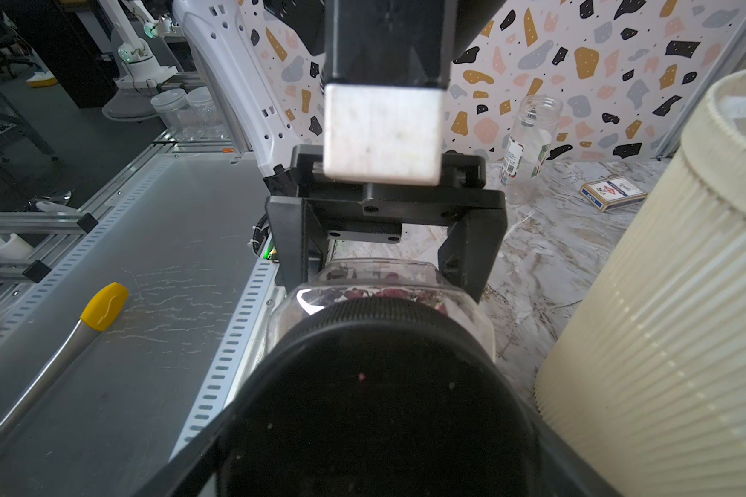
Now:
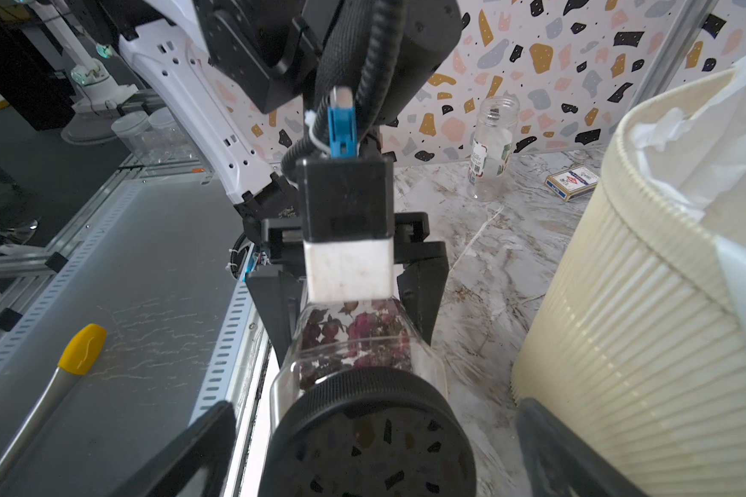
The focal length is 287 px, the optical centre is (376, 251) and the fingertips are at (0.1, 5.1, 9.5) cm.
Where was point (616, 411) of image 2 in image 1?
[672, 417]
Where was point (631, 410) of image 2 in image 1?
[692, 416]
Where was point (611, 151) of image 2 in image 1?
[700, 116]
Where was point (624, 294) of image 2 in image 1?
[701, 278]
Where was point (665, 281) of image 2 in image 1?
out of view
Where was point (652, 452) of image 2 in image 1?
[714, 466]
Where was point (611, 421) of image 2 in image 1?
[663, 430]
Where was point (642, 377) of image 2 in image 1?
[712, 377]
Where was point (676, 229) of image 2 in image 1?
out of view
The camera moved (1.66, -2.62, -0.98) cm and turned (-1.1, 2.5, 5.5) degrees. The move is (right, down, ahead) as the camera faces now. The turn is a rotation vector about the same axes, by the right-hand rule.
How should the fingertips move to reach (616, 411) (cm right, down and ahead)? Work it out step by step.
Match in image 1: (672, 417)
Lens distortion: small
Corrected for the turn = (672, 417) rotated by (1.1, -2.5, -5.5) degrees = (658, 376)
Shift in x = 658 - 616 = 42 px
Pixels from centre = 658 - 376 = 282 px
Depth = (focal length * move right - pixels from centre * move ahead) / shift = (287 * 1.66 - 282 * (-0.98)) / 42 = (476.42 - (-276.36)) / 42 = 752.78 / 42 = 17.9 cm
Right of the camera: about 15.0 cm
Down from the camera: about 9.3 cm
From the fingertips = (right, down, depth) - fingertips = (15.0, 9.3, 17.9) - (0.1, 5.1, 9.5) = (14.9, 4.2, 8.4) cm
Between the fingers? no
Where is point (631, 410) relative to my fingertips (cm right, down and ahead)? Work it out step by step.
Match in image 1: (692, 416)
Lens distortion: small
Corrected for the turn = (692, 416) rotated by (1.1, -2.5, -5.5) degrees = (676, 373)
Shift in x = 676 - 631 = 45 px
Pixels from centre = 676 - 376 = 300 px
Depth = (focal length * move right - pixels from centre * move ahead) / shift = (287 * 1.66 - 300 * (-0.98)) / 45 = (476.42 - (-294)) / 45 = 770.42 / 45 = 17.1 cm
Right of the camera: about 15.2 cm
Down from the camera: about 8.9 cm
From the fingertips = (right, down, depth) - fingertips = (15.2, 8.9, 17.1) - (0.1, 5.1, 9.5) = (15.1, 3.8, 7.6) cm
Between the fingers? no
